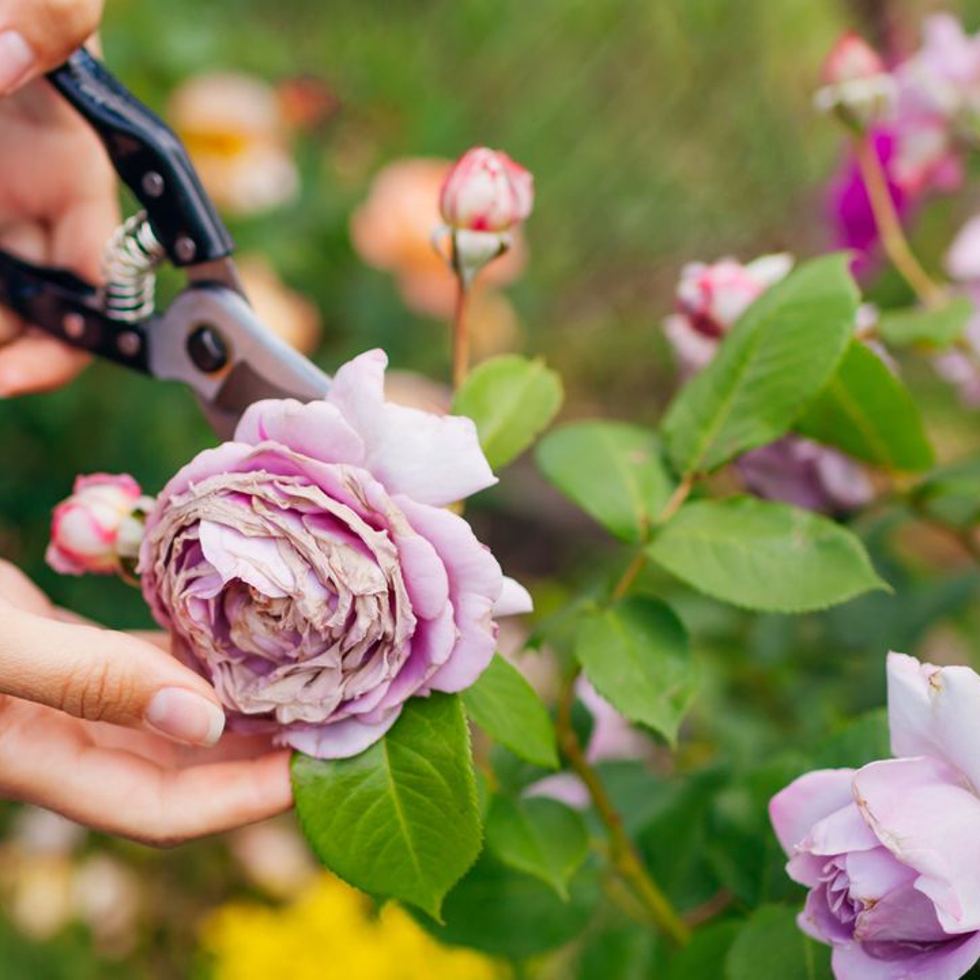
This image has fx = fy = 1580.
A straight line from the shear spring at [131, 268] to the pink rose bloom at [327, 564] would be 17.9 centimeters long.
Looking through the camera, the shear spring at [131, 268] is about 53.1 centimeters away.
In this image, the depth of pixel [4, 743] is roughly 46.4 centimeters.
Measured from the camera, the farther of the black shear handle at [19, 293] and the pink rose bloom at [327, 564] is the black shear handle.
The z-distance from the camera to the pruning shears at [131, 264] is 52.9 centimeters.
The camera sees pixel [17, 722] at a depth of 47.2 centimeters.
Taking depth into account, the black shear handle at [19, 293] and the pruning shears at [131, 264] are 8.8 centimeters apart.
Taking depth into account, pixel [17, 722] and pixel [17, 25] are 22.2 centimeters apart.
